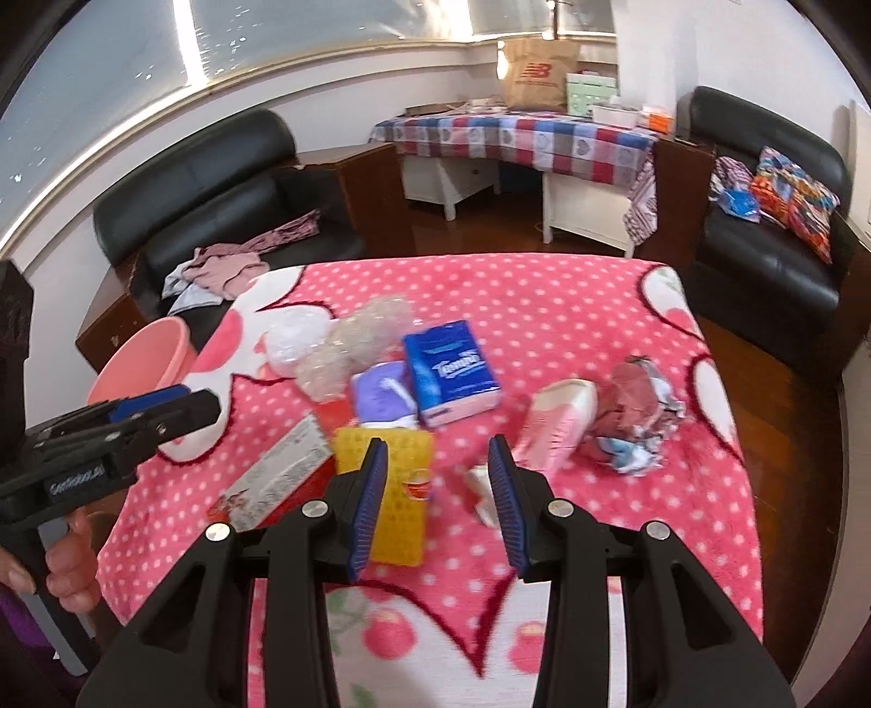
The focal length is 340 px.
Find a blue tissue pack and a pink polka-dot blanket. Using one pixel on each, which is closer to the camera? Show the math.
Blue tissue pack: pixel (452, 377), depth ≈ 22.2 cm
Pink polka-dot blanket: pixel (449, 630), depth ≈ 13.6 cm
Comparison: 13.6 < 22.2
Closer: pink polka-dot blanket
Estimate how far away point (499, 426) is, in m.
0.223
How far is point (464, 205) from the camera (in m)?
1.669
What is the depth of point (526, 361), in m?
0.257
